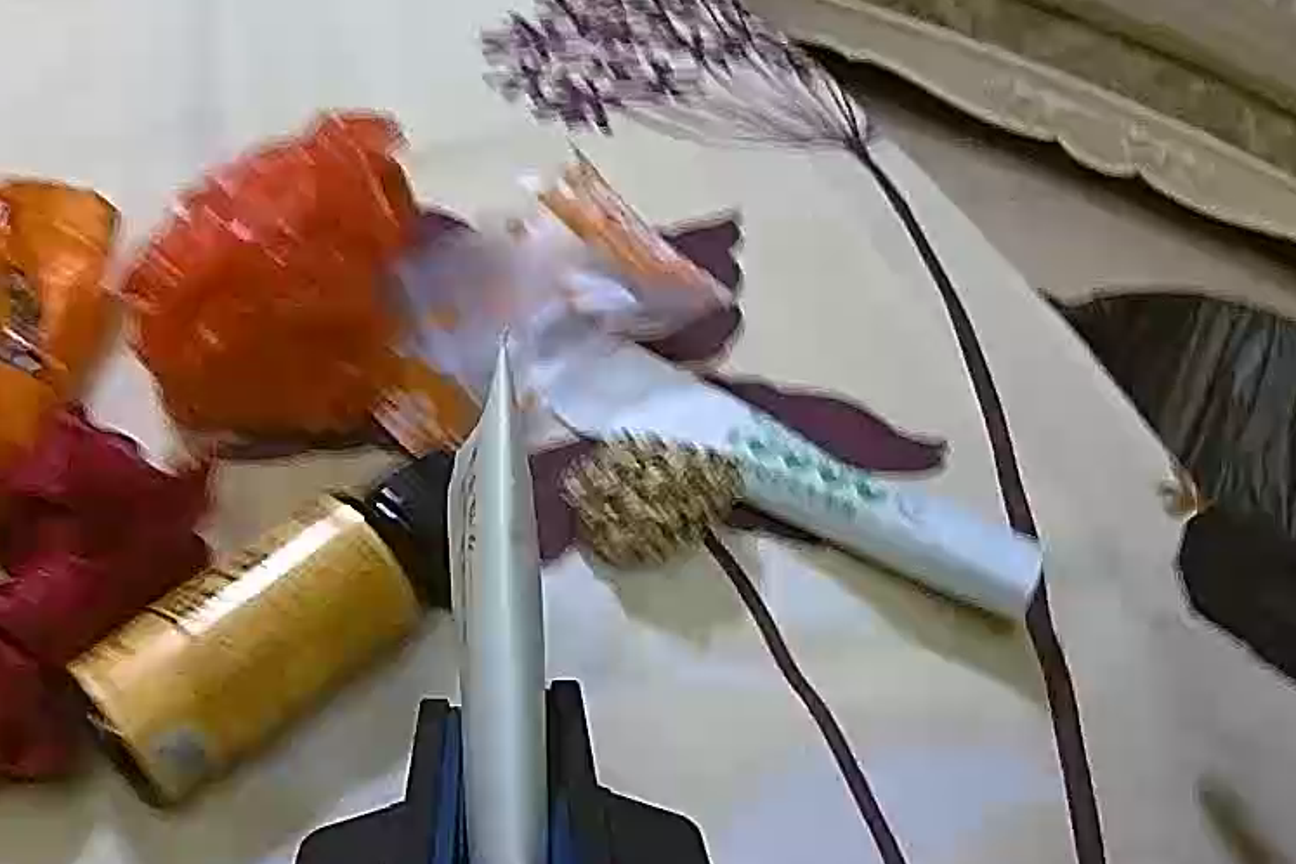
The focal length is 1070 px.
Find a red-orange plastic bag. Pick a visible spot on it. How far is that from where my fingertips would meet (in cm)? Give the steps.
Where the fingertips would meet: at (493, 746), depth: about 13.1 cm
Red-orange plastic bag: at (294, 294), depth: about 17.8 cm
Ahead = object depth - fingertip depth = 17.8 - 13.1 = 4.7 cm
Right of the fingertips: about -3.4 cm
Down from the fingertips: about -6.4 cm
Straight-line distance = sqrt(ahead^2 + right^2 + down^2) = sqrt(4.7^2 + (-3.4)^2 + (-6.4)^2) = 8.6 cm
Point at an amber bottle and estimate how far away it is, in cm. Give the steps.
Location: (259, 641)
Edges: (242, 552), (338, 686)
Apparent size = sqrt((338 - 242)^2 + (686 - 552)^2) = 165 px
Actual size: about 2.4 cm
Depth = focal length * actual size / apparent size = 1070 * 2.4 / 165 = 15.6 cm
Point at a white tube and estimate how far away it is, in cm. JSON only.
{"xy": [901, 519], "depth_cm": 17.1}
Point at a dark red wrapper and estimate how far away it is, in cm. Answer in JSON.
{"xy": [51, 606], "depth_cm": 14.9}
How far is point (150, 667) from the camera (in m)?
0.14
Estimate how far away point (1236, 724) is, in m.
0.16
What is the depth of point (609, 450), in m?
0.18
